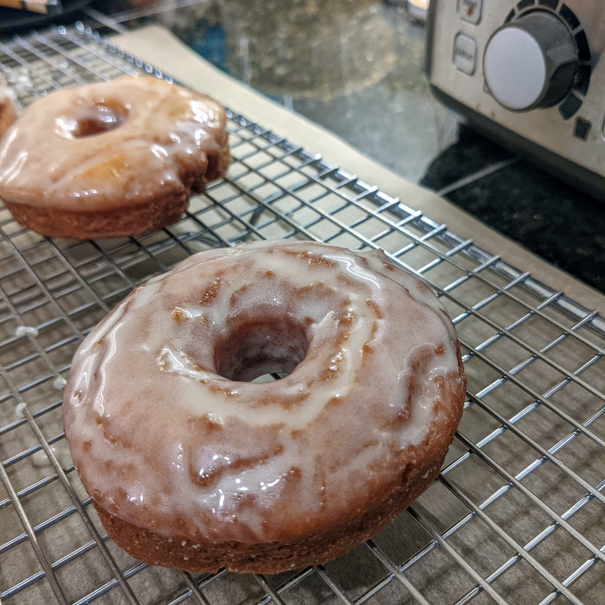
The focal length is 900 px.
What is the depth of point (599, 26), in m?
0.332
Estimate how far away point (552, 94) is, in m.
0.351
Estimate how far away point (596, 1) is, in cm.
32.9
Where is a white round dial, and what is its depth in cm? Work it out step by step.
Location: (530, 61)
Opposite edges: (503, 105), (558, 18)
Size in the image = √((558 − 503)² + (105 − 18)²) = 103 px
True size ≈ 4.0 cm
Depth = focal length × true size / size in the image = 900 × 4.0 / 103 = 35.0 cm
